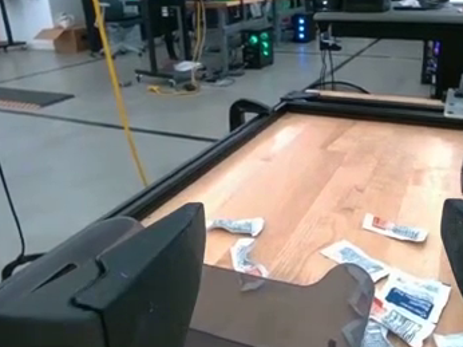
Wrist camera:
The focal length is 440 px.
Query: Suppose the gripper grabbed at its current spot and missed the white packet at 340,251; from the camera's view, was the miss to the left or right of the white packet at 340,251?
Result: Left
Query: Which side of the white packet at 340,251 would you tap to send it away from the middle of the picture, left or right?
Result: Left
